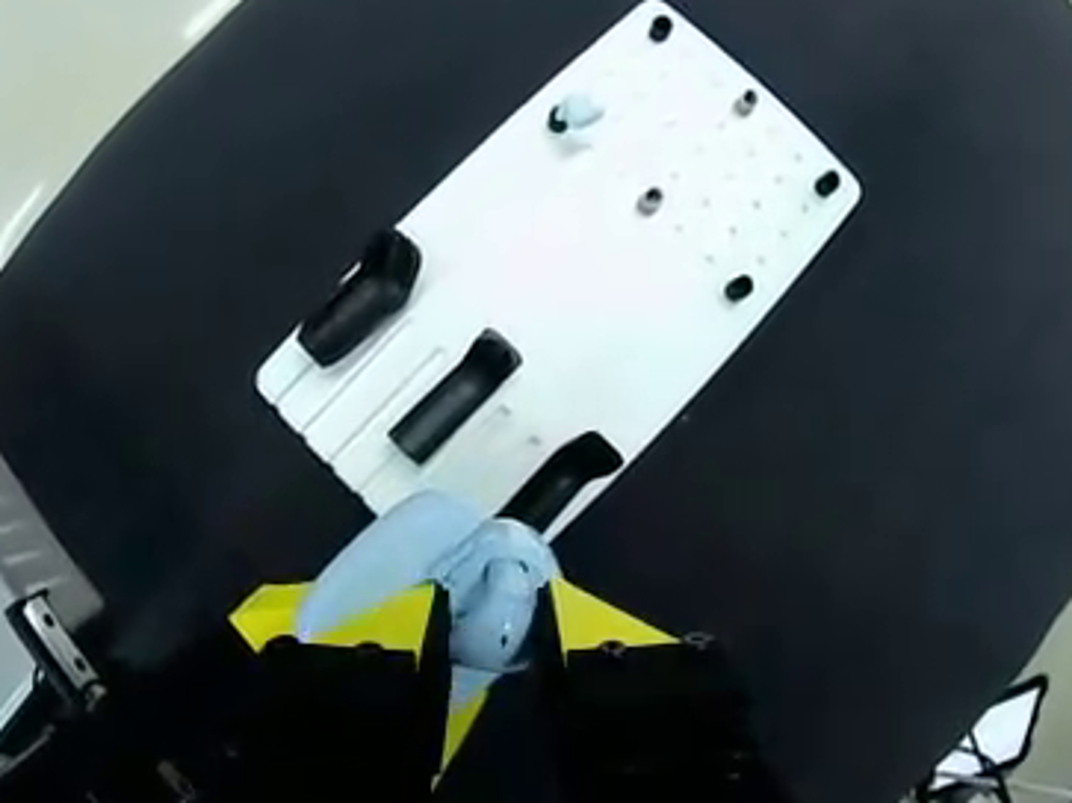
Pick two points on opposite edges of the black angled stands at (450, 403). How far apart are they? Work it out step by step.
Physical span ≈ 6.5 cm
Edge pixels: (403, 454), (506, 344)
Apparent span = √((506 - 403)² + (454 - 344)²) = 151 px
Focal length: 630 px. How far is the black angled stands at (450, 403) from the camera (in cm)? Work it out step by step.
Depth = focal length · physical span / apparent span = 630 · 6.5 / 151 = 27.1 cm
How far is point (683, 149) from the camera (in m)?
0.295
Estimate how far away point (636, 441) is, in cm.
28.9
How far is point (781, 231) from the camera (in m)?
0.293
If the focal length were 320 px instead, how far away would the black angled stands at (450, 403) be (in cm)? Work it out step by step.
Depth = focal length · physical span / apparent span = 320 · 6.5 / 151 = 13.8 cm
